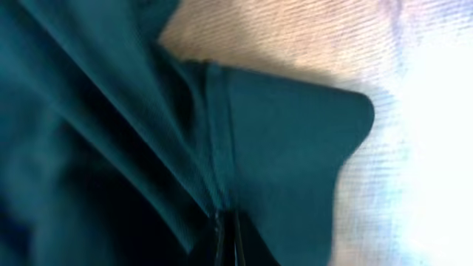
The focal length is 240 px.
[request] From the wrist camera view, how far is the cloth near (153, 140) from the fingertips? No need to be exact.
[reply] 6 cm
